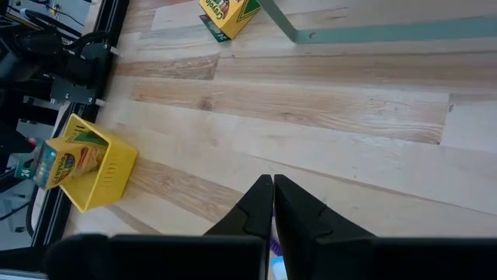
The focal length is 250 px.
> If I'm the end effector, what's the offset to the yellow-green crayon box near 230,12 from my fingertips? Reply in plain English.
The hand-frame displacement from the fingertips to the yellow-green crayon box is 3.5 centimetres to the left, 9.6 centimetres up and 25.7 centimetres forward.
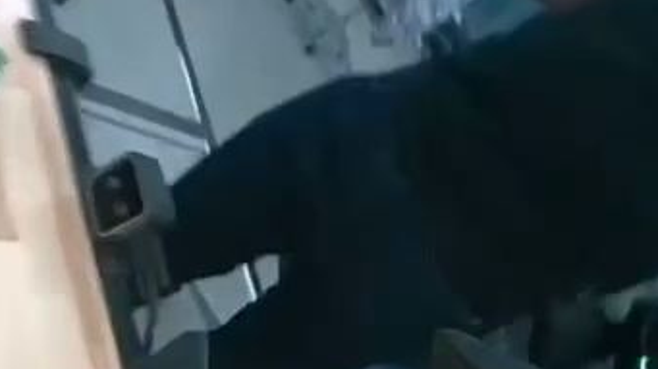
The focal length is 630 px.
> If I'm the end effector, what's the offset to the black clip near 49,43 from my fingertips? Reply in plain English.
The hand-frame displacement from the fingertips to the black clip near 49,43 is 16.7 centimetres to the left, 4.0 centimetres up and 36.2 centimetres forward.
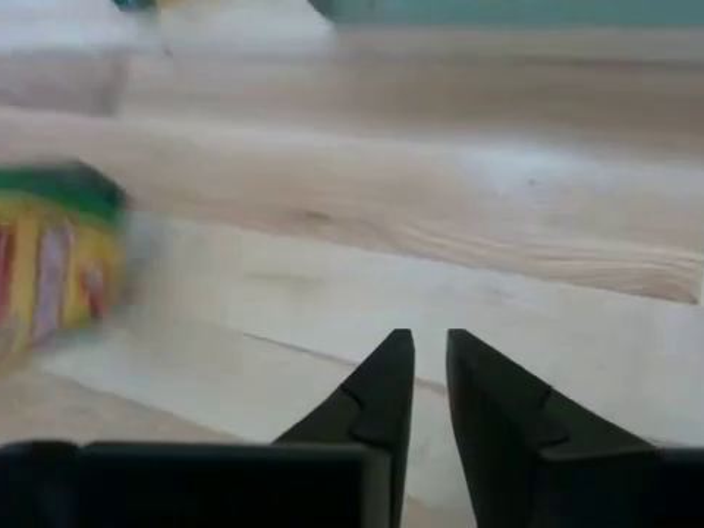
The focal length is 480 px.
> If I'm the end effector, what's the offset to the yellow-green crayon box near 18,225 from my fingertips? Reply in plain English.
The hand-frame displacement from the fingertips to the yellow-green crayon box is 14.3 centimetres to the left, 1.0 centimetres up and 6.9 centimetres forward.
